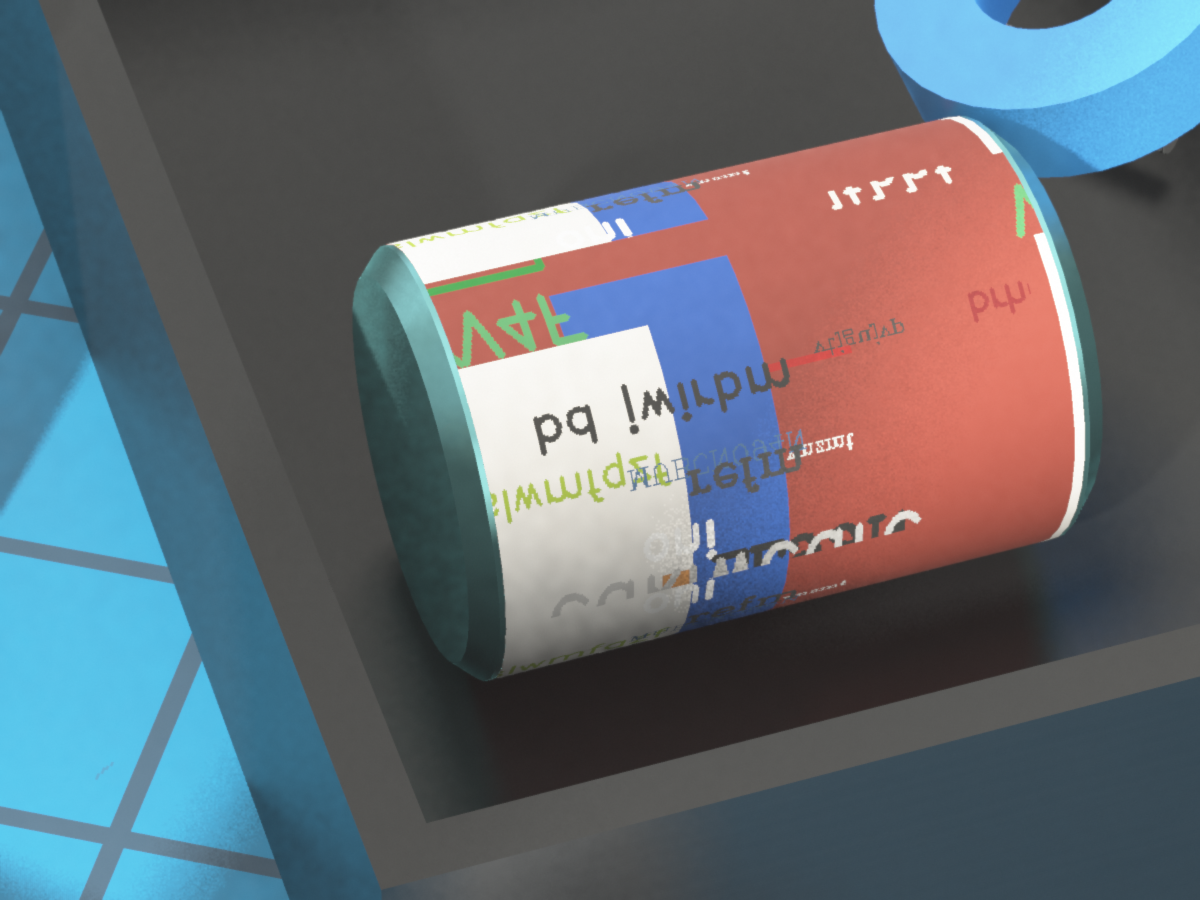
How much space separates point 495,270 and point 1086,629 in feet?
0.41

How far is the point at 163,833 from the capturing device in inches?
27.97

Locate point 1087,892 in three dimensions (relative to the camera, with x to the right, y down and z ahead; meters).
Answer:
(0.075, 0.068, 0.663)

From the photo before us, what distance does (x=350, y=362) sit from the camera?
0.78 m

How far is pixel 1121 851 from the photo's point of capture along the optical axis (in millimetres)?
659

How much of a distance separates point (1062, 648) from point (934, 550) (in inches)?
1.37

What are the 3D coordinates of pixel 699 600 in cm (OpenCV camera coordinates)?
(1.6, 2.5, 70.4)

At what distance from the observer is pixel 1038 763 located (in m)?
0.64

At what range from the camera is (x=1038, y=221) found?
70.4 cm

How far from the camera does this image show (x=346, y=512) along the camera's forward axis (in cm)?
75.8

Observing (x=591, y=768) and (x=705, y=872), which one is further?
(x=591, y=768)

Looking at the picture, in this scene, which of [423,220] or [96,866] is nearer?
[96,866]

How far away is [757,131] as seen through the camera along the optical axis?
2.720 feet

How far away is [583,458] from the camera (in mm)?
682

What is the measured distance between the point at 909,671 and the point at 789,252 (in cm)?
8.1

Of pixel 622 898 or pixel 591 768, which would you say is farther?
pixel 591 768

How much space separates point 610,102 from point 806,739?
0.780 ft

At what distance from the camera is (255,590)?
2.155ft

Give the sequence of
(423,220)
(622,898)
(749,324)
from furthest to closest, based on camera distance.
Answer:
(423,220) > (749,324) > (622,898)

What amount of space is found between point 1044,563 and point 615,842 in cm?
15.7

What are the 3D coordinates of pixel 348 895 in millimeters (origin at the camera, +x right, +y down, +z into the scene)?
(-37, 66, 637)

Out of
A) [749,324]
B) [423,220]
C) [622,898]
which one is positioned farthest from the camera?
[423,220]

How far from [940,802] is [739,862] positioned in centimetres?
3.1
